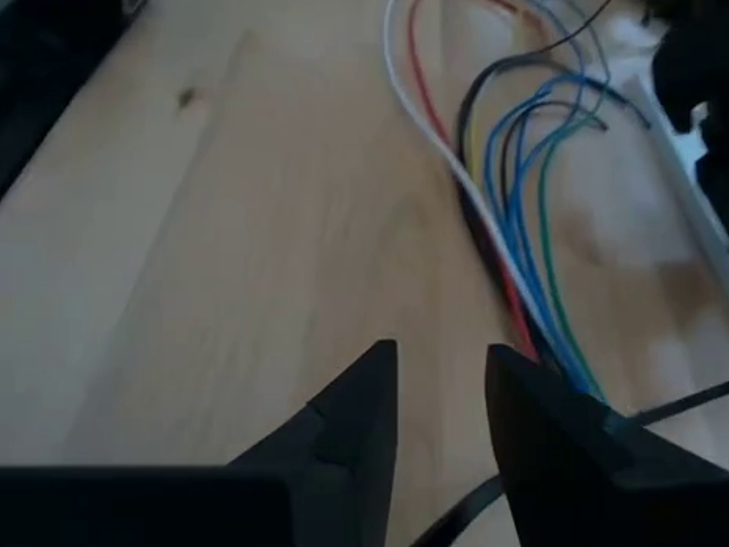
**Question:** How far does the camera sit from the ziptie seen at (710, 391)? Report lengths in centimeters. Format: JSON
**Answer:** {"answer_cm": 20.7}

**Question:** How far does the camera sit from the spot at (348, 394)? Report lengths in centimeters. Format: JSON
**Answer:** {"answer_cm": 7.9}

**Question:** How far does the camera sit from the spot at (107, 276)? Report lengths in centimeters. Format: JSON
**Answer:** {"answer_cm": 12.2}

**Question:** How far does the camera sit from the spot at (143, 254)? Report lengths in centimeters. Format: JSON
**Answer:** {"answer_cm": 12.9}

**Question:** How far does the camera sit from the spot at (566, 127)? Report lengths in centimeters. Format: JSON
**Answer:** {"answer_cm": 28.3}

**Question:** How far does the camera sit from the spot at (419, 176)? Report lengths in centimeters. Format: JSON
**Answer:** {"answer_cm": 19.7}

